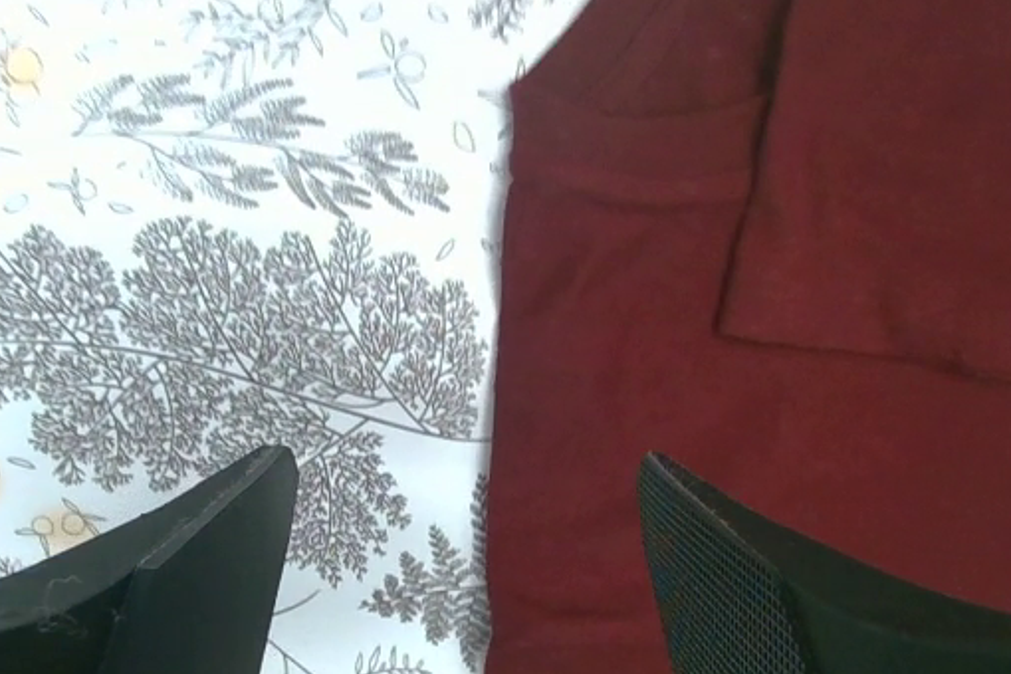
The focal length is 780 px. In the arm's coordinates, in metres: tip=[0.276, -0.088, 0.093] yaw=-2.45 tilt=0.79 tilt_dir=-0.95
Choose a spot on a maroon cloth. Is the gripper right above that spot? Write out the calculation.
Maroon cloth: at (968, 486)
Spot straight below the gripper: (443, 413)
Error right in the image ≈ 0.160 m
Error up in the image ≈ -0.022 m
Image right, in the arm's axes = (cos(yaw), sin(yaw)) = (cos(-2.45), sin(-2.45)) = (-0.770, -0.638)
Image up, in the arm's axes = (-sin(yaw), cos(yaw)) = (0.638, -0.770)
Move = error right × image right + error up × image up = 0.160 × (-0.770, -0.638) + (-0.022) × (0.638, -0.770) = (-0.137, -0.085) m
New position = tip + move = (0.276, -0.088) + (-0.137, -0.085) = (0.139, -0.173) m
Distance to move = √((-0.137)² + (-0.085)²) = 0.161 m
Lined up (within 0.02 m)? 0.161 ≥ 0.02, so no
